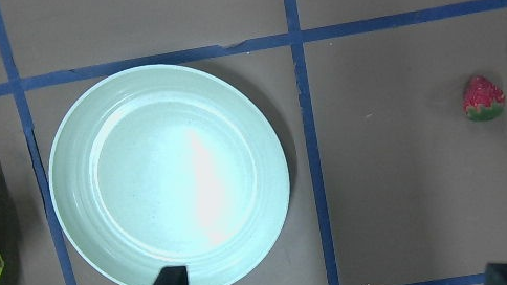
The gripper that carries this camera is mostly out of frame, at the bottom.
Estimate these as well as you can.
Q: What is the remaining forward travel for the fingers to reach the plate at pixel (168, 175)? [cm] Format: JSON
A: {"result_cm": 25.8}
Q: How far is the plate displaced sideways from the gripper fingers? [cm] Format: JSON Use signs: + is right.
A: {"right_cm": -13.1}
